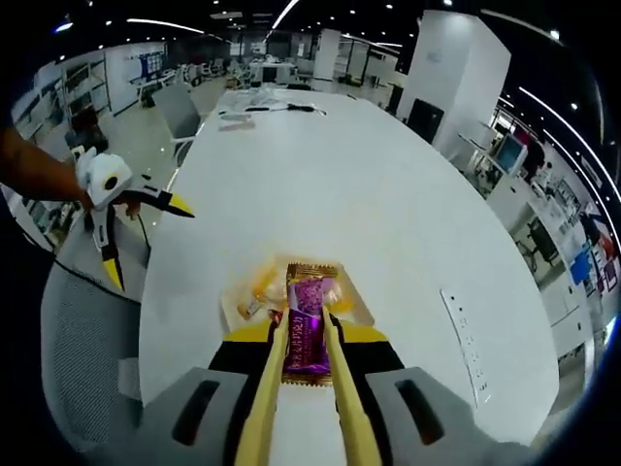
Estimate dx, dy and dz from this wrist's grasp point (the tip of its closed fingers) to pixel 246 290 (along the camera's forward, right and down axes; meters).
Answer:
(0.169, -0.105, 0.032)

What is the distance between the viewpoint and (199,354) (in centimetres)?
23.5

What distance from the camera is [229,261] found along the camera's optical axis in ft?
1.137

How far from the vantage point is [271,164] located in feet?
1.828

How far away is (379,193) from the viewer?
1.766ft

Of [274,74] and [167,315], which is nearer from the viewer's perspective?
[167,315]

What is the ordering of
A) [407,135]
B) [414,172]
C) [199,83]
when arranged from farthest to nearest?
1. [199,83]
2. [407,135]
3. [414,172]

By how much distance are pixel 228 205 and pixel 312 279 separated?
0.351 meters

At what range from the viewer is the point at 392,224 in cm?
46.6

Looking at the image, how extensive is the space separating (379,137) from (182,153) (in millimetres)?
1272

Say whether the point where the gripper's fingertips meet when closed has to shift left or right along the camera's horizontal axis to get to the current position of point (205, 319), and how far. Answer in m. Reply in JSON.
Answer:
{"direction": "left", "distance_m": 0.172}

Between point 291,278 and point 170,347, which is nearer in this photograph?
point 291,278

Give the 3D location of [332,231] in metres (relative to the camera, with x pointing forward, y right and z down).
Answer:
(0.424, 0.051, -0.005)

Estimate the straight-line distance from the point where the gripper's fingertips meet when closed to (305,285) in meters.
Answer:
0.028

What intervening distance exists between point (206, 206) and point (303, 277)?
0.368 metres

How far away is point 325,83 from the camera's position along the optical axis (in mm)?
4673

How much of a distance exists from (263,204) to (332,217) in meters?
0.156

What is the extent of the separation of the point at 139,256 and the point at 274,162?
0.433 m

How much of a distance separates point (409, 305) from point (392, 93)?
3.744 meters

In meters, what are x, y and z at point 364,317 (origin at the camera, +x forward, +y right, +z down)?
(0.286, 0.086, 0.128)

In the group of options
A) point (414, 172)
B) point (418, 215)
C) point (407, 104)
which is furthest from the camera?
point (407, 104)

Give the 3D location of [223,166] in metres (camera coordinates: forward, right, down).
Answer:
(0.529, -0.240, -0.192)

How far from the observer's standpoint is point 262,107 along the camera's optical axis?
879 mm

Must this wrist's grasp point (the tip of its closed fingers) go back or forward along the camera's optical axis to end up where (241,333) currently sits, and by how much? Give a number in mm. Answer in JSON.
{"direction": "back", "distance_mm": 40}

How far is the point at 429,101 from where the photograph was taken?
2.007m

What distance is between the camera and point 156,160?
2.070 m

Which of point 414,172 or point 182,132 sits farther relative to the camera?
point 182,132
